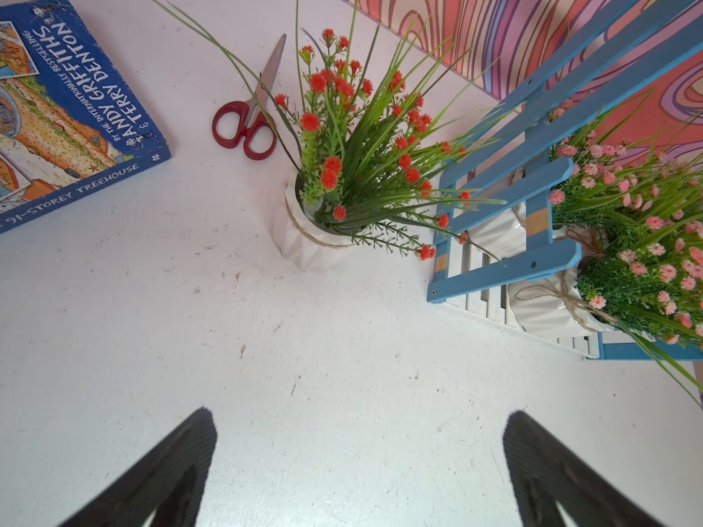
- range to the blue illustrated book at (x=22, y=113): 221 mm.
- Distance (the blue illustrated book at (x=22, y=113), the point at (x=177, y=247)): 136 mm.
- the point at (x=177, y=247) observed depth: 264 mm.
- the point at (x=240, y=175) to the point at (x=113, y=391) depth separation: 77 mm.
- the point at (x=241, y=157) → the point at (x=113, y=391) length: 219 mm.
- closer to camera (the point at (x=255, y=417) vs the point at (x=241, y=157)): The point at (x=255, y=417).
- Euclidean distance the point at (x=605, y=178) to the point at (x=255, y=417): 342 mm.
